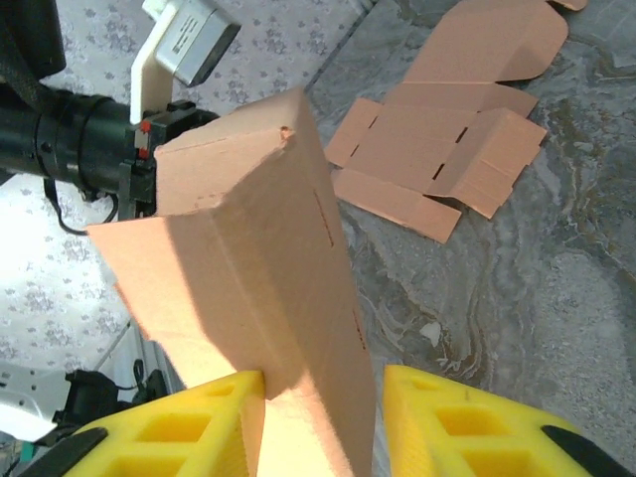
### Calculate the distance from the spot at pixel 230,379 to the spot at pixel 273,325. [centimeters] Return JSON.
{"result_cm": 1.5}

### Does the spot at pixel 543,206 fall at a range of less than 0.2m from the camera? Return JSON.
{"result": false}

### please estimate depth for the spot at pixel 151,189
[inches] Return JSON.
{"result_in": 8.2}

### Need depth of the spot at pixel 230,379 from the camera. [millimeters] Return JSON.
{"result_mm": 84}

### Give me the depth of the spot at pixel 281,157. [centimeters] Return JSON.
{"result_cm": 9.4}

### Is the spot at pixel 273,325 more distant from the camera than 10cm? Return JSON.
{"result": false}

